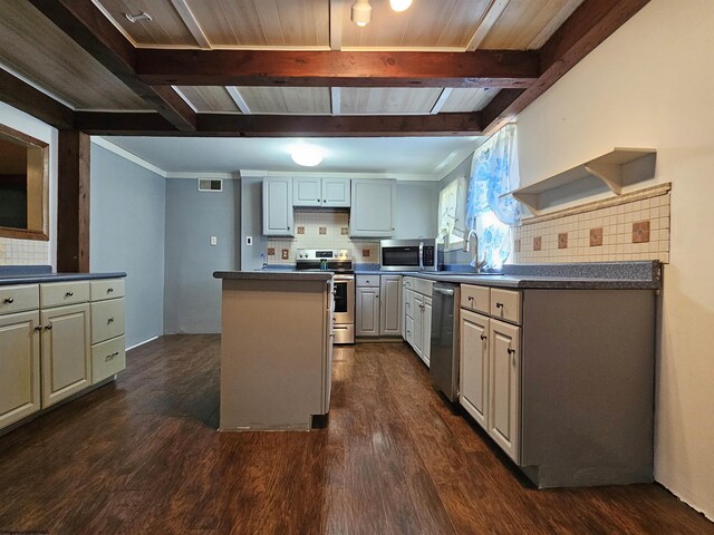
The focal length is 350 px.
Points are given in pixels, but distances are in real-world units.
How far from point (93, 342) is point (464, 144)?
144 inches

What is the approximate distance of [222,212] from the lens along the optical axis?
16.0 ft

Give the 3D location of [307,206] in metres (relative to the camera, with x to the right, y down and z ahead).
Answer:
(-0.66, -0.81, 4.66)

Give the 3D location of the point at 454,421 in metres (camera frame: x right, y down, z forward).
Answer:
(0.60, 0.94, 2.14)

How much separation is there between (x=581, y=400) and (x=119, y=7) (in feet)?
9.34

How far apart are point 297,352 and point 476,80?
1950 millimetres

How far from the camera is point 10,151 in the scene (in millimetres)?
2639

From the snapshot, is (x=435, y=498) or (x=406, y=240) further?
(x=406, y=240)

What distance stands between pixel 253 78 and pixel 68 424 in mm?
2344

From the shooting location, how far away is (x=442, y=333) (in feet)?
8.09

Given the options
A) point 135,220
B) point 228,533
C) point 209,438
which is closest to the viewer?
point 228,533

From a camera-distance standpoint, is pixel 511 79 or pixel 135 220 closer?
pixel 511 79

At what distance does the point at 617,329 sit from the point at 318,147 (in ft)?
10.3

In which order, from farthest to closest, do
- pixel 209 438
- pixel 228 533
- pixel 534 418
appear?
pixel 209 438 → pixel 534 418 → pixel 228 533

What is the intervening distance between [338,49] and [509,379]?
1998 mm

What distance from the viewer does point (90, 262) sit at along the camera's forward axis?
3.42m

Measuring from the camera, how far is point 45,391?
2.14m

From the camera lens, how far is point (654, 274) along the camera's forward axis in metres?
1.52

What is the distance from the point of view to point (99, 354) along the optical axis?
104 inches

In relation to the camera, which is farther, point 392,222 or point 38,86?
point 392,222

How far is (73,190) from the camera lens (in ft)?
9.80

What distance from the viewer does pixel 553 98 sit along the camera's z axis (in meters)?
2.25

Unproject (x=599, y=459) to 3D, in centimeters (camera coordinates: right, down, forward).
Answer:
(104, 83, 151)
